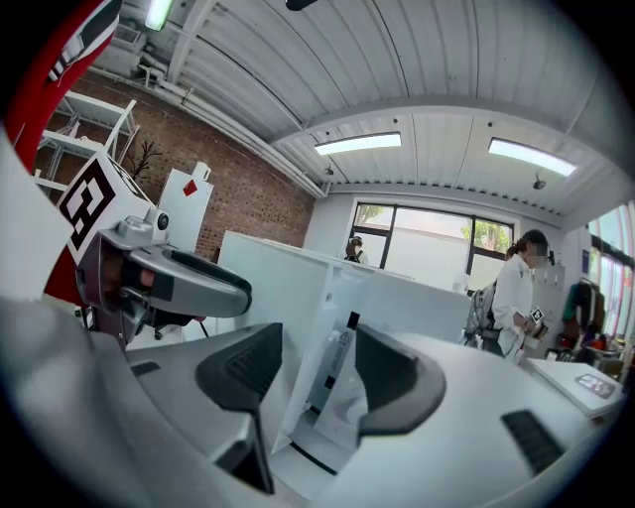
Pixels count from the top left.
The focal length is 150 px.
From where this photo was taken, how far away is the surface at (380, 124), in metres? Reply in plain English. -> The camera is separated from the surface at (380, 124) by 1.508 m.
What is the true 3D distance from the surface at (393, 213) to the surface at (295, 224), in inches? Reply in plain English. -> The straight-line distance between the surface at (393, 213) and the surface at (295, 224) is 87.0 in.
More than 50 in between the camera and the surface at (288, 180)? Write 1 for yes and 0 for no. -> 1
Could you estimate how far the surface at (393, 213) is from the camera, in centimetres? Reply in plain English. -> In this image, the depth of the surface at (393, 213) is roughly 296.0 cm.
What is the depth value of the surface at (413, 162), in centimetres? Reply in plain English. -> Measured from the camera, the surface at (413, 162) is 196.4 cm away.
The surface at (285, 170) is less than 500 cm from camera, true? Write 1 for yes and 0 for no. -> 1
